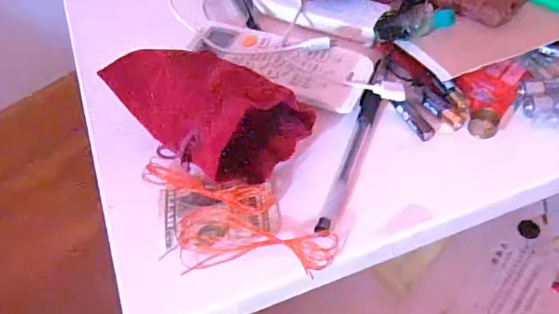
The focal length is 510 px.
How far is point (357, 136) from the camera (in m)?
0.304
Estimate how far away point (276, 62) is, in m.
0.333
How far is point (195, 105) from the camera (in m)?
0.267
